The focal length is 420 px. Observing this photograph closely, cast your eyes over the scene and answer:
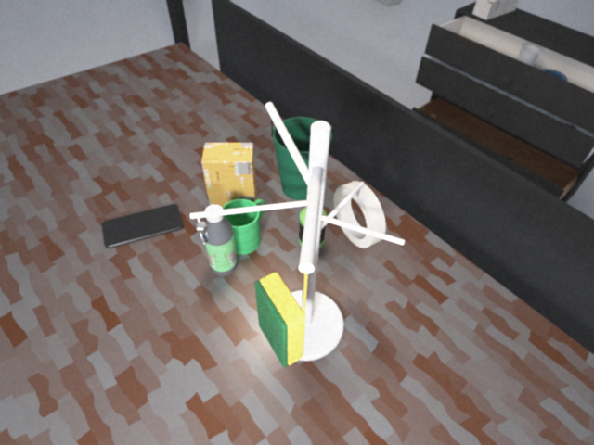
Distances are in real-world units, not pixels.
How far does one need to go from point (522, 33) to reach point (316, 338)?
1.514 meters

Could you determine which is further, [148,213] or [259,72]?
[259,72]

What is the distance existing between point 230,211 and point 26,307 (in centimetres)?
52.2

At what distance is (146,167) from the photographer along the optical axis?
40.74 inches

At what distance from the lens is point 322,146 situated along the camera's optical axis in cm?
44.1

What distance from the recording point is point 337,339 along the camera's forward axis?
0.727 meters

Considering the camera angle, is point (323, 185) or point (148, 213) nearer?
point (323, 185)

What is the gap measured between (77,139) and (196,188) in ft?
1.212

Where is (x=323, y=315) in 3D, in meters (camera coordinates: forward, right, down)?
(0.758, 0.049, 0.170)

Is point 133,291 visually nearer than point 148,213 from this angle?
Yes

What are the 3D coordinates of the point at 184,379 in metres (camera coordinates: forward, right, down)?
(0.693, -0.184, 0.258)

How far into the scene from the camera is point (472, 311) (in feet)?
2.567

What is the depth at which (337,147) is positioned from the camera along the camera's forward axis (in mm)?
1284

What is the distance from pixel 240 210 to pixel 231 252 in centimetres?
30.5

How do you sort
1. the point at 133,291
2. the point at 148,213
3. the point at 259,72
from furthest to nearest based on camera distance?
the point at 259,72 → the point at 148,213 → the point at 133,291

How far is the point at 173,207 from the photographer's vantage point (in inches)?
36.90

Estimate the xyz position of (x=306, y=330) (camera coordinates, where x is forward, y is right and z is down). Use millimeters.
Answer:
(738, 18, 191)

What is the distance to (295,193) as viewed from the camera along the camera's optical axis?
2.005 feet

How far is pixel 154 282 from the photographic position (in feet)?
2.679

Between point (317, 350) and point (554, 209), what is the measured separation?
547 millimetres

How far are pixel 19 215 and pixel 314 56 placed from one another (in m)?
0.823

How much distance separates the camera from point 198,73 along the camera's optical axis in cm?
133.3

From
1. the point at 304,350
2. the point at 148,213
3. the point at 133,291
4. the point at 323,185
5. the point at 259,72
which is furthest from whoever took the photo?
the point at 259,72
